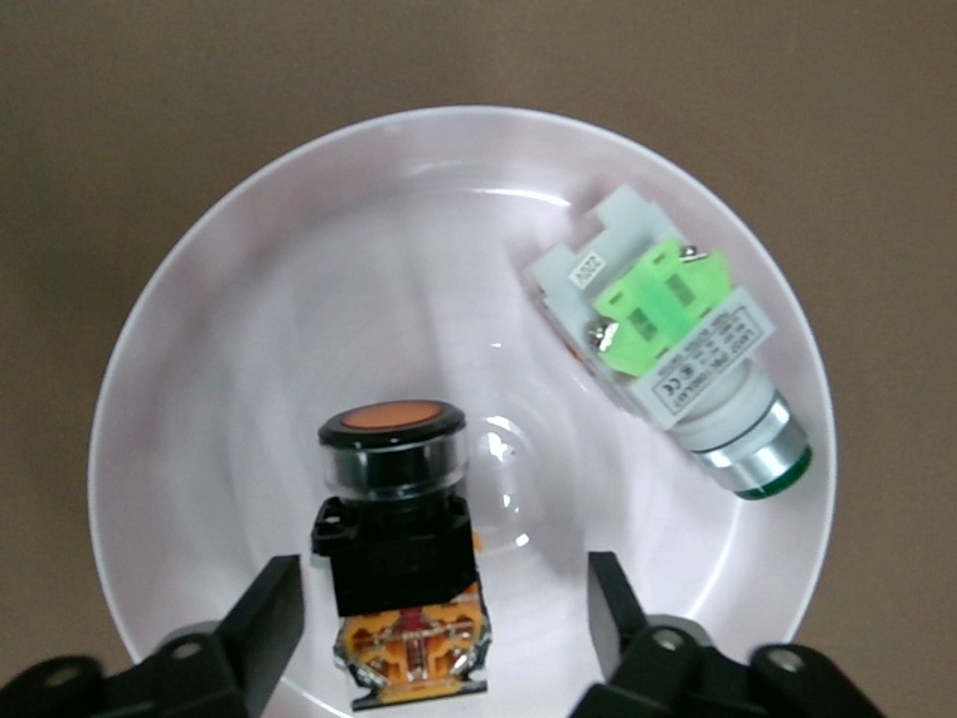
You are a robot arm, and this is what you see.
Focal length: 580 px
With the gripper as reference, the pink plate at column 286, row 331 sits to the left.
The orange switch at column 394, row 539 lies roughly 0.042 m from the fingertips.
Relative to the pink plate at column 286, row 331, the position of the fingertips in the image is lower.
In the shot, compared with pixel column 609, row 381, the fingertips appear lower.
